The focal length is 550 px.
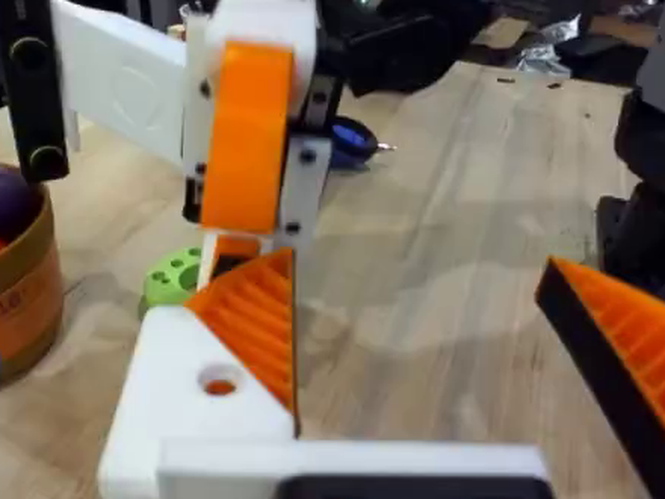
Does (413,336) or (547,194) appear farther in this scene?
(547,194)

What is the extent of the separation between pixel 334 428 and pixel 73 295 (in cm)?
22.3

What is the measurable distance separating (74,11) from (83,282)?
0.737 feet

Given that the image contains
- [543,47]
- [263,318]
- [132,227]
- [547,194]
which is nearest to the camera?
[263,318]

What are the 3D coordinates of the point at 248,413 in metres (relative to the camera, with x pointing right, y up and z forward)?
(-0.019, -0.036, 0.121)

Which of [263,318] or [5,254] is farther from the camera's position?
[5,254]

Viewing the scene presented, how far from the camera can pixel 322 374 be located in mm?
367

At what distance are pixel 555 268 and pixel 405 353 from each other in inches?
8.34

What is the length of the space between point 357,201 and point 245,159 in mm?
387

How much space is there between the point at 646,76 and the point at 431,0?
0.620 ft

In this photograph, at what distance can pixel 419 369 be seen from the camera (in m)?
0.380

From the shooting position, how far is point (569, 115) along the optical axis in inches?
30.41

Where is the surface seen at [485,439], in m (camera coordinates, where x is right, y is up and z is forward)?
(0.091, -0.114, 0.341)

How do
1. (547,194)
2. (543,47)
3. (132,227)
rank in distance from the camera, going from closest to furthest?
(132,227) → (547,194) → (543,47)

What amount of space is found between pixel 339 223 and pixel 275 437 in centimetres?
40.5

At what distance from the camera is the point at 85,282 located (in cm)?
41.8

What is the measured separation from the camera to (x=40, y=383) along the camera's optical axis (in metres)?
0.338

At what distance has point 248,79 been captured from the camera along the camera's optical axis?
169mm

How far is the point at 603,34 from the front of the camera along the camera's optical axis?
1.568 metres

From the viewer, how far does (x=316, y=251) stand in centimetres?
47.6

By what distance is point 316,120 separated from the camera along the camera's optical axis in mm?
235

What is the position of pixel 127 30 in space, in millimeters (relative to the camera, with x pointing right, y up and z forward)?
(-97, 103, 252)

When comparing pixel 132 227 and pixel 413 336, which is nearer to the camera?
pixel 413 336
